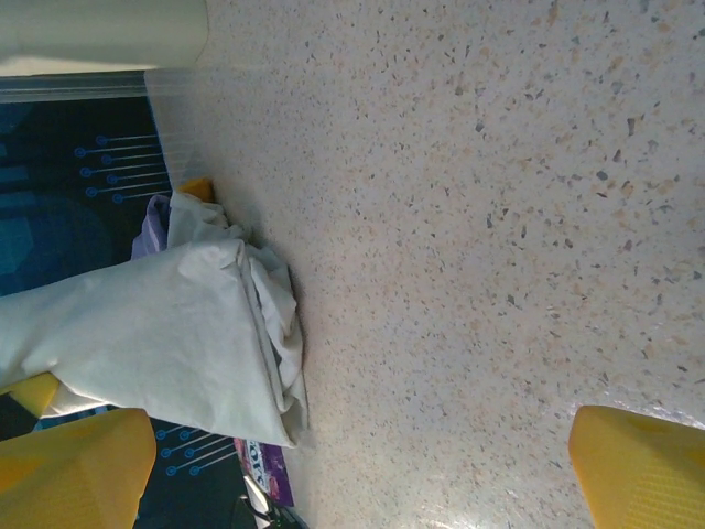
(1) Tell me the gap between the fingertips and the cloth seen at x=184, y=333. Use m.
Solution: 0.348 meters
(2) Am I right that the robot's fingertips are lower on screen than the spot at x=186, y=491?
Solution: no
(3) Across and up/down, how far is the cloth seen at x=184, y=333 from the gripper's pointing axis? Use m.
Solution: left: 0.161 meters and down: 0.159 meters
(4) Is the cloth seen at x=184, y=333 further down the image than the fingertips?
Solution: no
